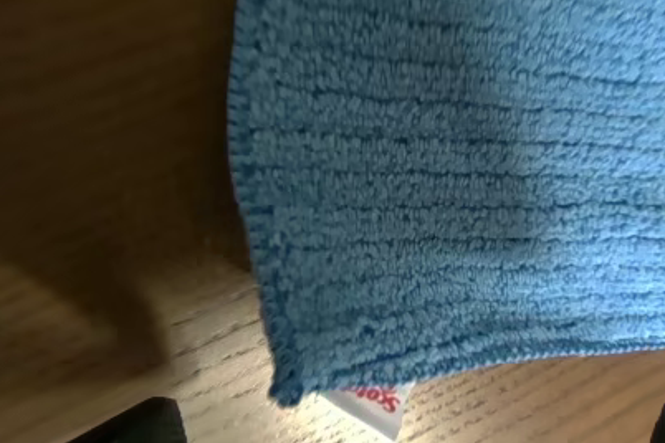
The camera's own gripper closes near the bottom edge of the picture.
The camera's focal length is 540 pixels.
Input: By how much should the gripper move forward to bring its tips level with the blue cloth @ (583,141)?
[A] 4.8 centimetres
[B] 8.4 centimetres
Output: [A]
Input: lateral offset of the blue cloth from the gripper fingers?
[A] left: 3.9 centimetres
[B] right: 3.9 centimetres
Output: [B]
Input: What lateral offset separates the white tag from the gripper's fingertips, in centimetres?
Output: Left: 0.8 centimetres.
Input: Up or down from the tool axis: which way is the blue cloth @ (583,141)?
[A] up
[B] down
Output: [A]
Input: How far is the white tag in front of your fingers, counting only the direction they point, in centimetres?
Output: 1.9 centimetres.
